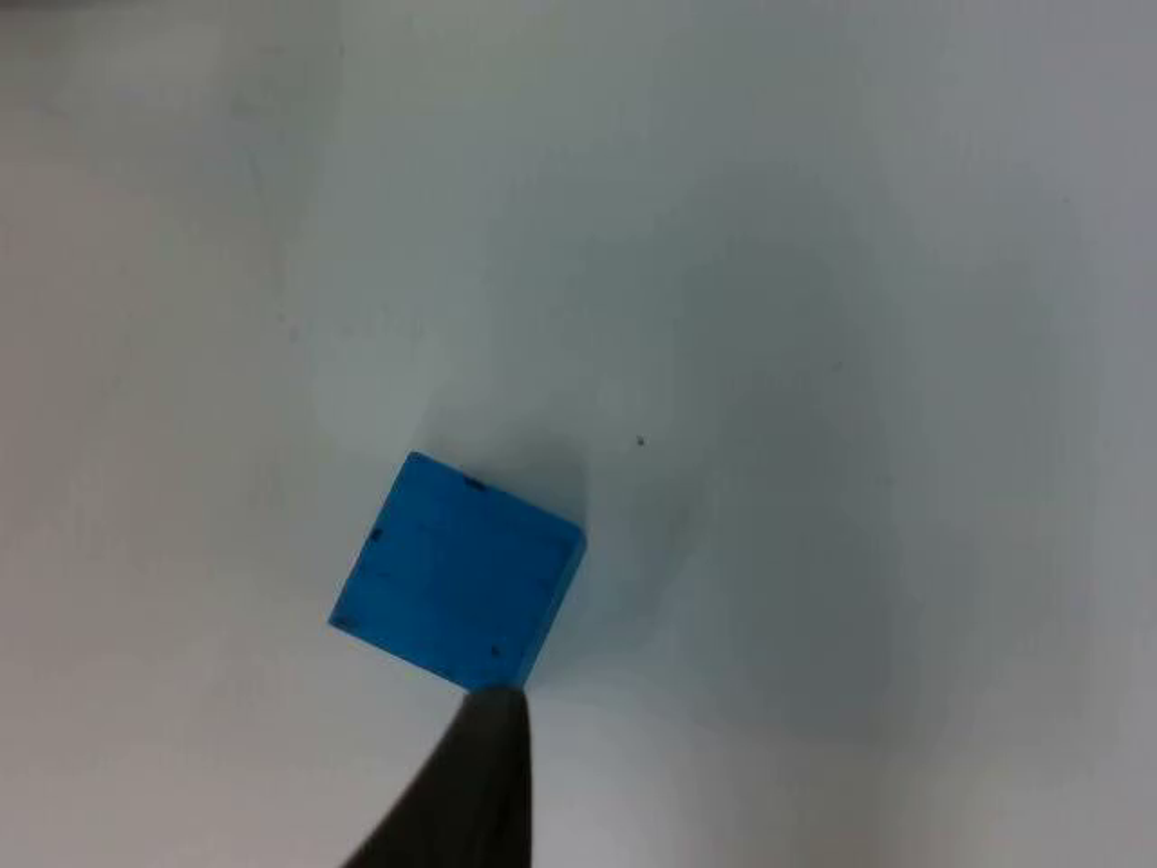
* **true width of the blue block at (x=456, y=586):** 5 cm
